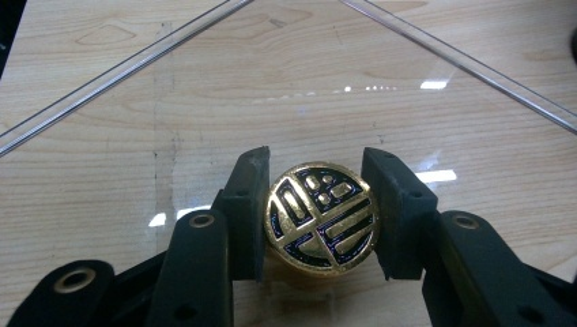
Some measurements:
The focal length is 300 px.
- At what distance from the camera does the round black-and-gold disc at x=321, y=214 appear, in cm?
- 7.9 centimeters
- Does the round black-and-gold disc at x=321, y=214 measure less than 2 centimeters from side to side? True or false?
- false
